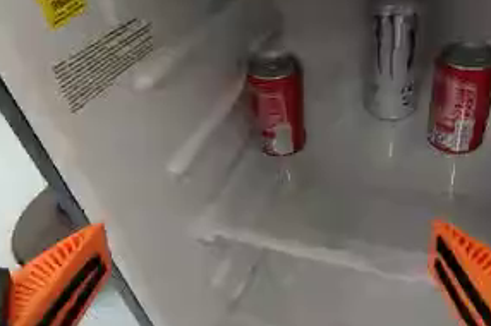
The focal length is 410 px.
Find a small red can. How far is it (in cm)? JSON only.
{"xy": [467, 67], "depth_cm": 37.1}
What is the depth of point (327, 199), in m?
0.610
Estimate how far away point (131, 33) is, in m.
0.279
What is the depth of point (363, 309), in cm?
54.2
